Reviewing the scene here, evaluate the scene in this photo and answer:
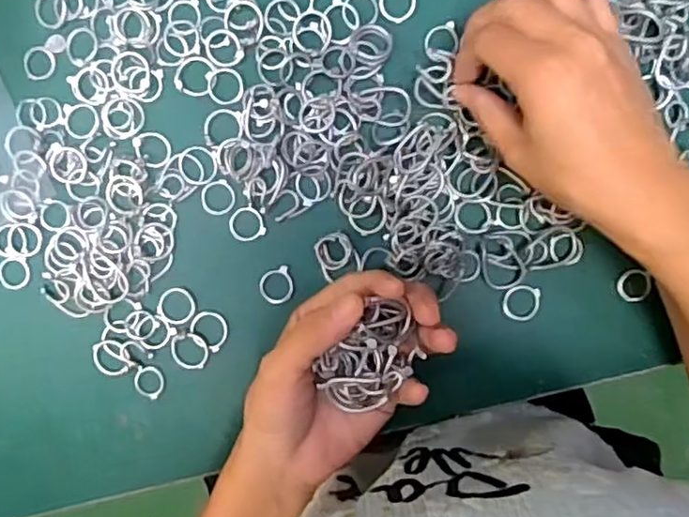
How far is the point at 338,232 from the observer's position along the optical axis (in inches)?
14.32

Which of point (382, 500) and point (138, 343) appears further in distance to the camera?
point (138, 343)

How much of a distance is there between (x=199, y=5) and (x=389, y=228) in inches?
6.54

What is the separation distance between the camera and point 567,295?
379 mm

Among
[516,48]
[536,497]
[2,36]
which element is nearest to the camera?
[536,497]

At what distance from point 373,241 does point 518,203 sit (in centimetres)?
8.4

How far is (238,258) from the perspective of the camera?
37.0 cm

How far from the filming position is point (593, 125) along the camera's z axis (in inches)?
11.35

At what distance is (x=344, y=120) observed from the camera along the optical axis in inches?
14.35

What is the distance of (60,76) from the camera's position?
35.7 cm

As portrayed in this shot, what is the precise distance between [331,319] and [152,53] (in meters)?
0.19

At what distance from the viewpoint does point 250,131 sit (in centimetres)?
36.1

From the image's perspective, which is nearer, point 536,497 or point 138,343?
point 536,497

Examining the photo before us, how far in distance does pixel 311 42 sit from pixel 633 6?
174 millimetres

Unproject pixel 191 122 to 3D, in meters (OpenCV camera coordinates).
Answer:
(-0.090, -0.079, 0.363)

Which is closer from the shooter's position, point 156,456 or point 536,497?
point 536,497

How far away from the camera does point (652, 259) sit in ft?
0.99

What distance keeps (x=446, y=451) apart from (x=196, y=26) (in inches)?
10.54

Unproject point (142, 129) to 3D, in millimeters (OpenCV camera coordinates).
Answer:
(-118, -75, 361)

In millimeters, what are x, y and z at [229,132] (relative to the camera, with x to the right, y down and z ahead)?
(-67, -73, 364)

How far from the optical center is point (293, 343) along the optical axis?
0.28 m

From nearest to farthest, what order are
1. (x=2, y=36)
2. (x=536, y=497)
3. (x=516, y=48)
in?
(x=536, y=497) → (x=516, y=48) → (x=2, y=36)

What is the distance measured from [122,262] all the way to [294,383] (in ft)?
0.46
